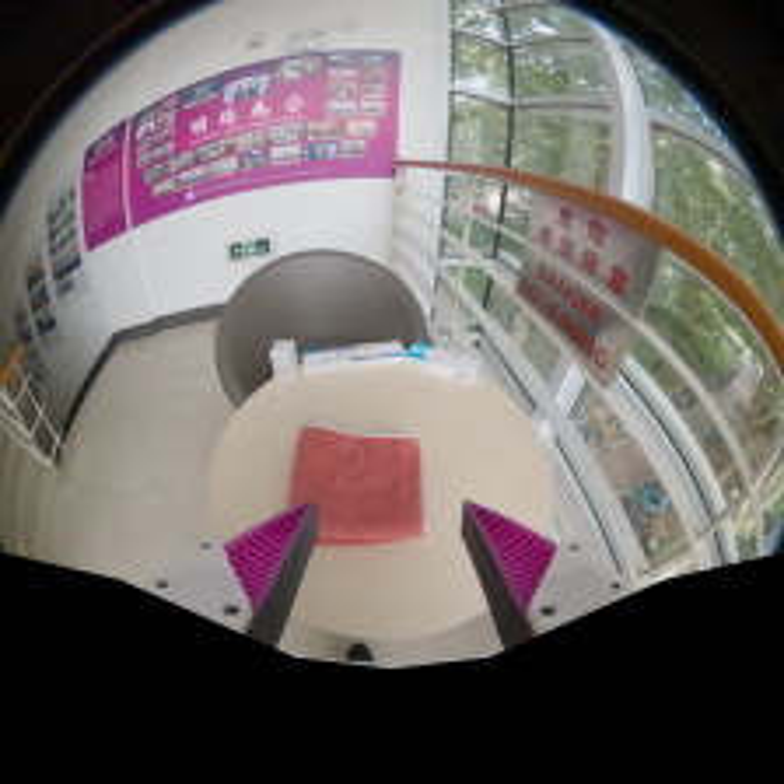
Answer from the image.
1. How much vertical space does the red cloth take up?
1.8 in
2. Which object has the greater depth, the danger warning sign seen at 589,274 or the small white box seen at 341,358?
The small white box
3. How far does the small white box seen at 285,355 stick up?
2.6 in
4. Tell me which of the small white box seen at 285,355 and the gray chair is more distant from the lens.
The gray chair
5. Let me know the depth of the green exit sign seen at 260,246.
79.2 in
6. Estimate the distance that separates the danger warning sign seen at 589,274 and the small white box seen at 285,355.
25.3 in
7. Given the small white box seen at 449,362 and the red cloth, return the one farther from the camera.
The small white box
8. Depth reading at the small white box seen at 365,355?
26.5 in
